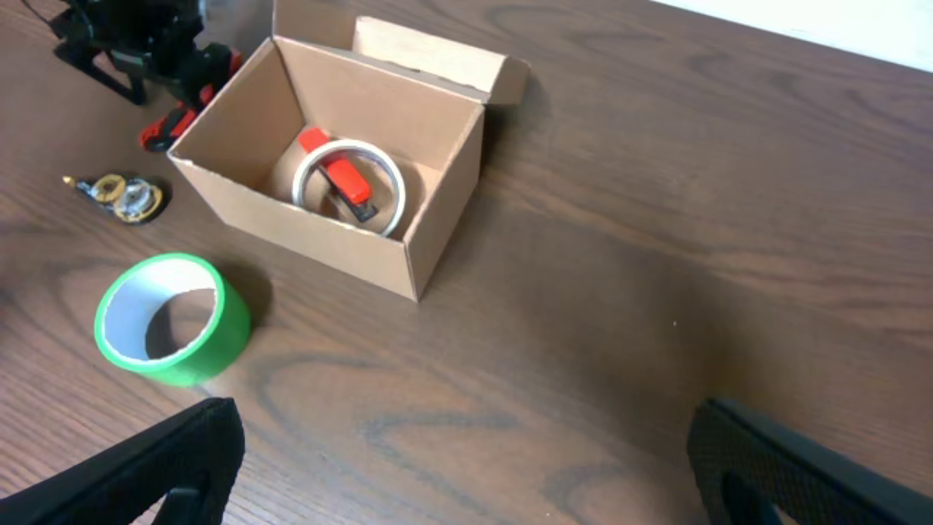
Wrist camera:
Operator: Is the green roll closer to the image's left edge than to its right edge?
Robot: Yes
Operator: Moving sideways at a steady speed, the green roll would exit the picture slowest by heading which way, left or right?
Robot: Right
